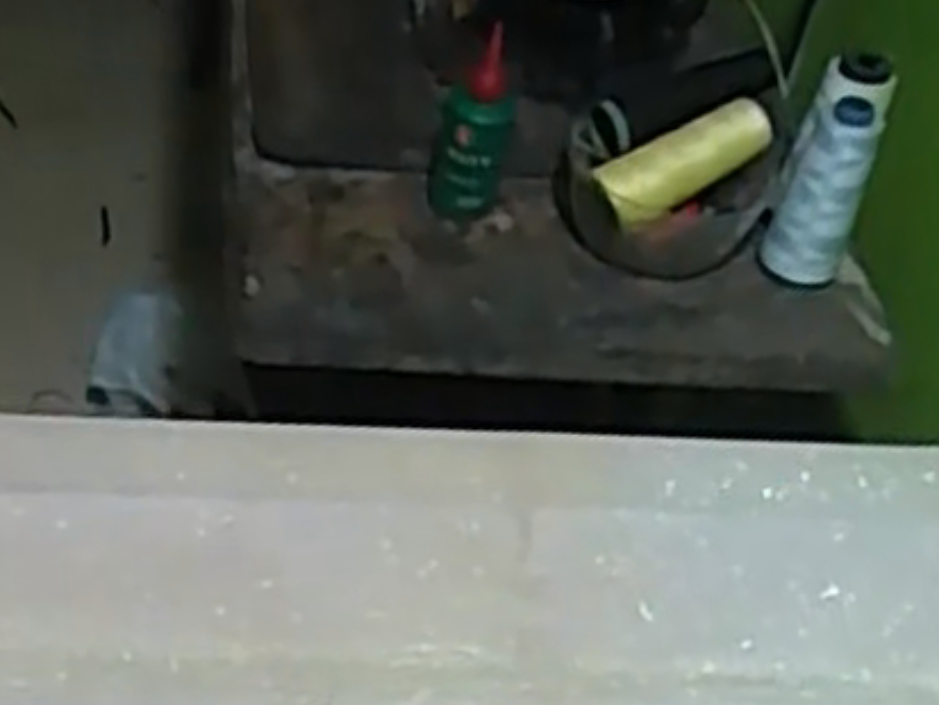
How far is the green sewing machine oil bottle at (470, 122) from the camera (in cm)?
95.3
